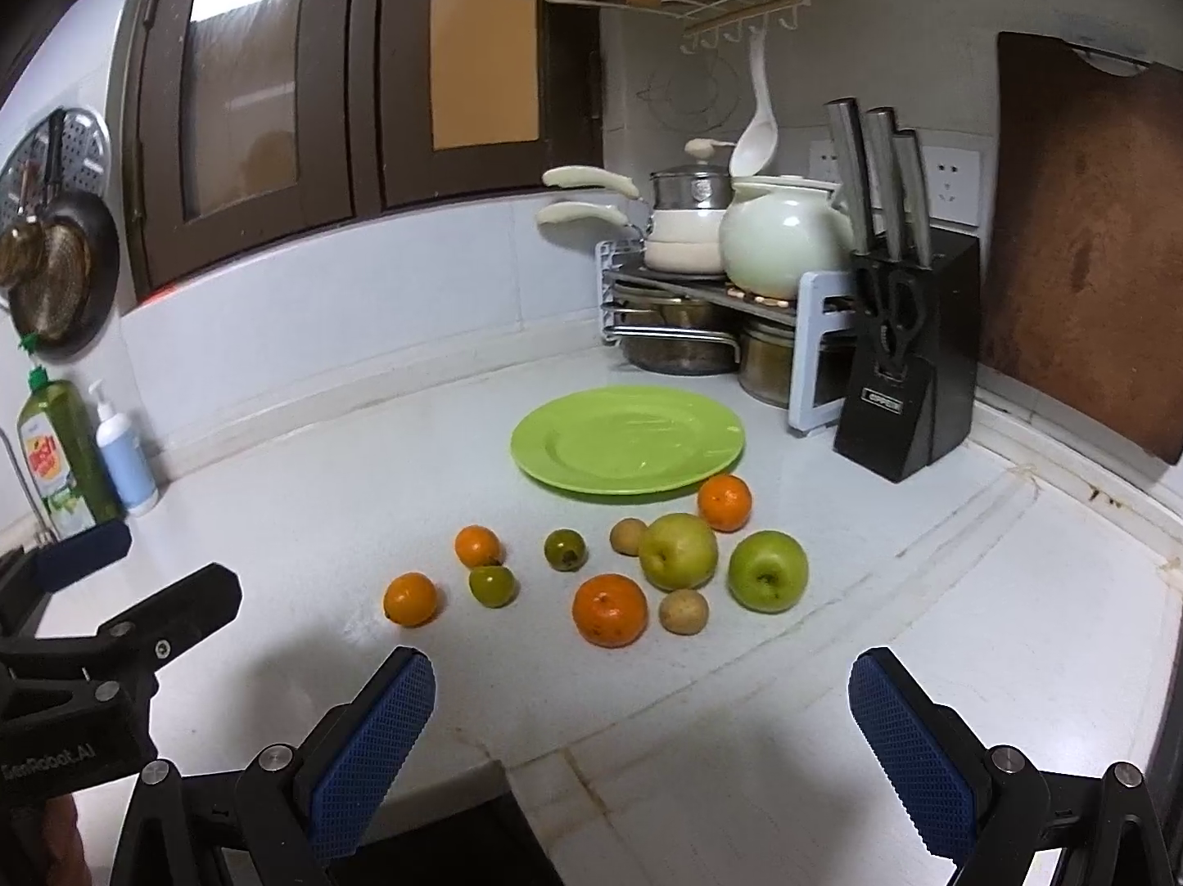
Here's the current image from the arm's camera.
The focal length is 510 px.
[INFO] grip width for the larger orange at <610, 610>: 4 cm.
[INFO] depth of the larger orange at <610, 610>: 27 cm.
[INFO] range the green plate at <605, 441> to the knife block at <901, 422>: 28 cm.
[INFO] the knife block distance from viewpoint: 40 cm.
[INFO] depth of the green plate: 49 cm.
